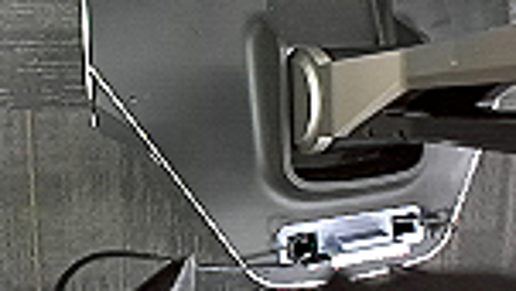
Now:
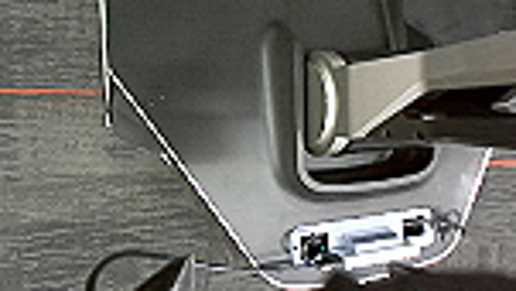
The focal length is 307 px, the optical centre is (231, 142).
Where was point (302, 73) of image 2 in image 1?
[286, 70]
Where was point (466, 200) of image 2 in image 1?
[456, 197]
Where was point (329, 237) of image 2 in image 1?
[317, 236]
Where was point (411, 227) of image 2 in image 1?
[403, 224]
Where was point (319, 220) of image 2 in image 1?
[307, 219]
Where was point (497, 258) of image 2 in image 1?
[493, 254]
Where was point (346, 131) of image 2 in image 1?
[329, 130]
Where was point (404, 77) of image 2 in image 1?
[386, 74]
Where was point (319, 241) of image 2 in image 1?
[306, 240]
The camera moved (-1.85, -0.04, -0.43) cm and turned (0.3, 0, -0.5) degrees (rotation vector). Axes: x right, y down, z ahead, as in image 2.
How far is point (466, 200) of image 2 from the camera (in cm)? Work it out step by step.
Match in image 1: (456, 197)
Lens distortion: small
With the camera's turn undone = (456, 197) rotated by (-0.3, 0, 0.5) degrees = (456, 201)
Disparity in x = 456 - 466 = -10 px
Pixels from centre = 456 - 231 = 225 px
Depth = (focal length * move right - pixels from centre * move ahead) / disparity = (307 * (-1.85) - 225 * (-0.43)) / (-10) = (-567.95 - (-96.75)) / (-10) = -471.2 / (-10) = 47.1 cm
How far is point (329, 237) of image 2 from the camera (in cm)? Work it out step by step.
Match in image 1: (317, 236)
Lens distortion: small
With the camera's turn undone = (317, 236) rotated by (-0.3, 0, 0.5) degrees = (316, 239)
Disparity in x = 316 - 329 = -13 px
Pixels from centre = 316 - 231 = 85 px
Depth = (focal length * move right - pixels from centre * move ahead) / disparity = (307 * (-1.85) - 85 * (-0.43)) / (-13) = (-567.95 - (-36.55)) / (-13) = -531.4 / (-13) = 40.9 cm
